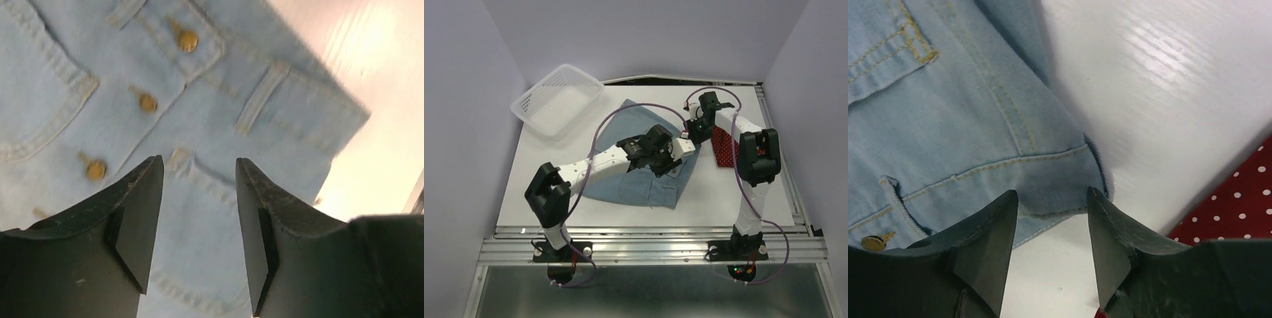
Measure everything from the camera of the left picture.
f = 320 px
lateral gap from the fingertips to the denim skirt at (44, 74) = 13.3 cm to the left
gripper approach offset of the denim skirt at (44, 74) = 12.3 cm
